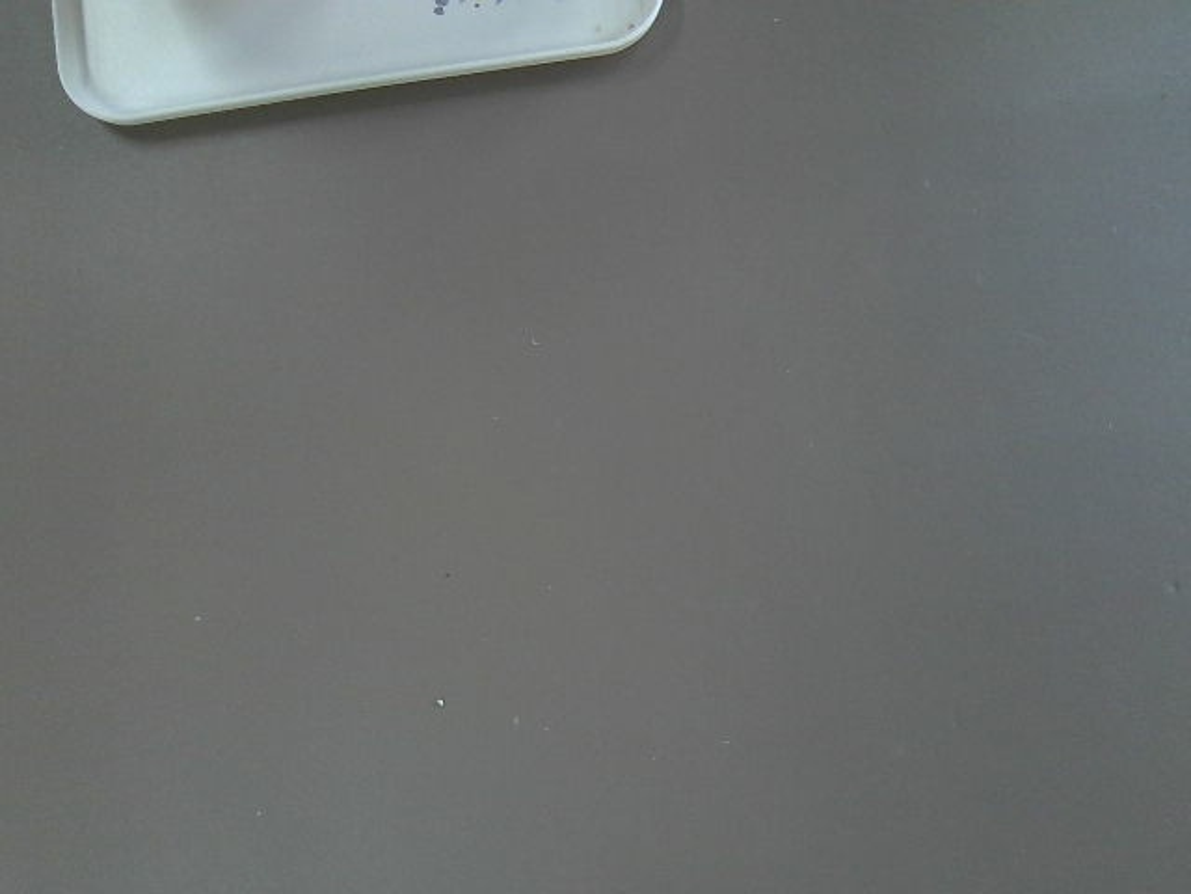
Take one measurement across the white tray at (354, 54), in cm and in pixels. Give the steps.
True span ≈ 24.6 cm
Opposite edges: (56, 63), (544, 63)
Span in pixels = 544 - 56 = 488 px
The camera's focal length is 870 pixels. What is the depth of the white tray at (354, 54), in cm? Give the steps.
Distance from the camera = focal length * true span / span in pixels = 870 * 24.6 / 488 = 43.9 cm
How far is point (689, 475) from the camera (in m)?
0.420
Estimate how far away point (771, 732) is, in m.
0.411
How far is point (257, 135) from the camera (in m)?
0.435
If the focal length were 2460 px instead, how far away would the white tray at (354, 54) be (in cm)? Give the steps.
Distance from the camera = focal length * true span / span in pixels = 2460 * 24.6 / 488 = 124.0 cm
